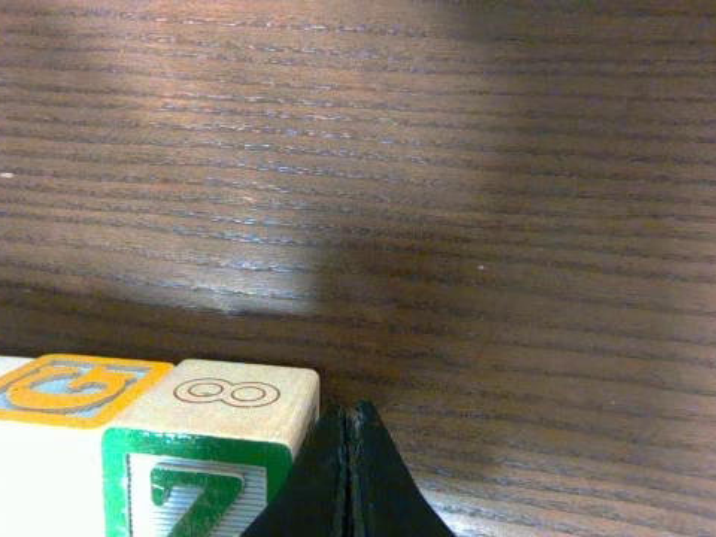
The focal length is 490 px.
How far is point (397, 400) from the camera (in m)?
0.10
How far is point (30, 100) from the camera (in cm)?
10.8
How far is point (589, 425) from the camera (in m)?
0.10
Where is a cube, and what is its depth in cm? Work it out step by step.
Location: (202, 442)
Edge pixels: (103, 448), (299, 448)
Span in the image = 299 − 103 = 196 px
True span ≈ 3.1 cm
Depth = focal length × true span ÷ span in the image = 490 × 3.1 ÷ 196 = 7.8 cm
